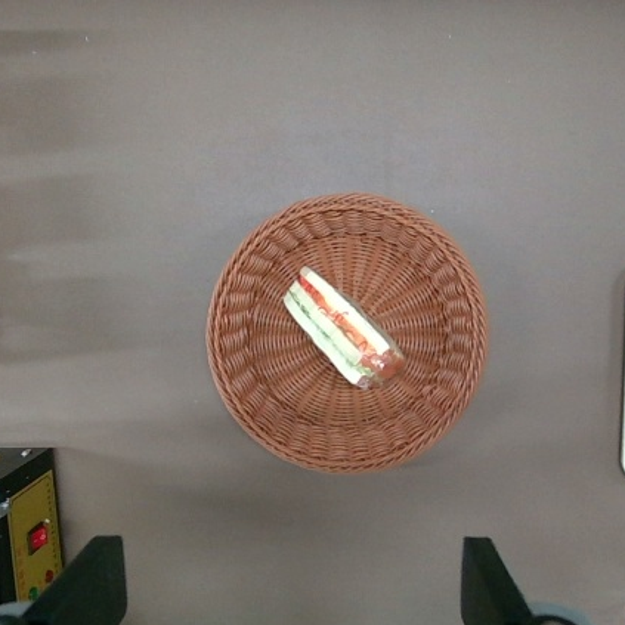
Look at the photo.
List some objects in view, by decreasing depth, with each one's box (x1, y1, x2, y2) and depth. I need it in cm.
- brown wicker basket: [207, 194, 488, 473]; 60.0 cm
- packaged bread: [284, 267, 405, 389]; 54.7 cm

